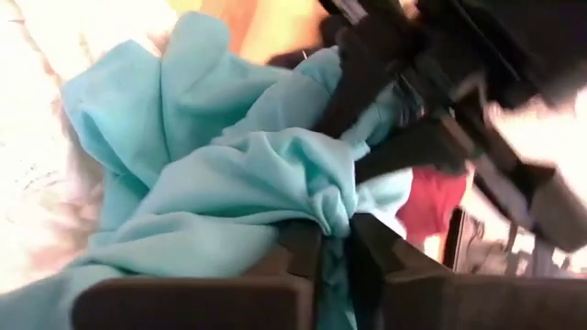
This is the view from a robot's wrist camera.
- Would you say the teal garment located at column 193, row 119 is closer to the viewer than the maroon cloth located at column 437, row 192, or farther from the viewer? Answer in JSON.
- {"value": "closer"}
- right or left: the maroon cloth located at column 437, row 192 position relative to gripper in the photo? Answer in JSON.
- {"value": "right"}
- is the gripper left of the teal garment located at column 193, row 119? Answer in JSON.
- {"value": false}
- If the maroon cloth located at column 437, row 192 were slid to the teal garment located at column 193, row 119, which way would it move in the image, down or up? Answer in JSON.
- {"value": "up"}
